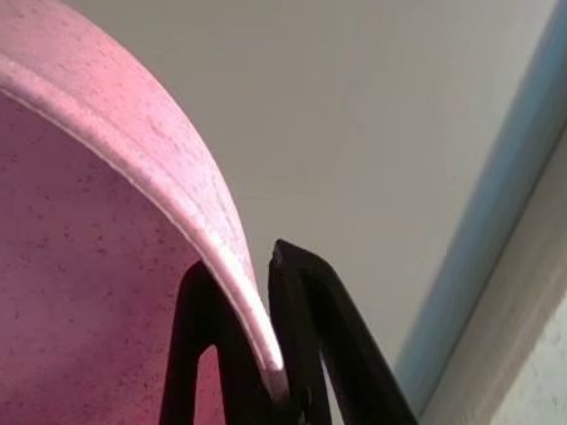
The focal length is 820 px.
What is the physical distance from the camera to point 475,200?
0.974ft

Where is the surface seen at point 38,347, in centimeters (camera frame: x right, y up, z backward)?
(-5.5, -3.0, -17.8)

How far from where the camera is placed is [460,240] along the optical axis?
0.305 m

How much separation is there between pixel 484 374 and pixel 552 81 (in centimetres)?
10.6

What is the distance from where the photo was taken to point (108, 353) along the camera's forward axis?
0.175 meters

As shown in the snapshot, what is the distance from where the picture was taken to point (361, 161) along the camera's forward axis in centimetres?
29.0

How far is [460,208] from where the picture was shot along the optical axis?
0.299m

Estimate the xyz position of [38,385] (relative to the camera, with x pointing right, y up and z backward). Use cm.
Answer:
(-5.6, -3.9, -17.9)

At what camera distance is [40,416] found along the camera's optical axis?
17.8 cm

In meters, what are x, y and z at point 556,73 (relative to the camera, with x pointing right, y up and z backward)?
(0.085, 0.043, -0.274)

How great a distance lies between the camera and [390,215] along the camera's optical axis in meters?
0.300

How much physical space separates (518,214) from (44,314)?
0.185 meters

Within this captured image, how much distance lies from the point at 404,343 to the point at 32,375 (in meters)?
0.182

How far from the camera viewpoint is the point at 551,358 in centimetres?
28.8

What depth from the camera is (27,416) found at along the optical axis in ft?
0.585
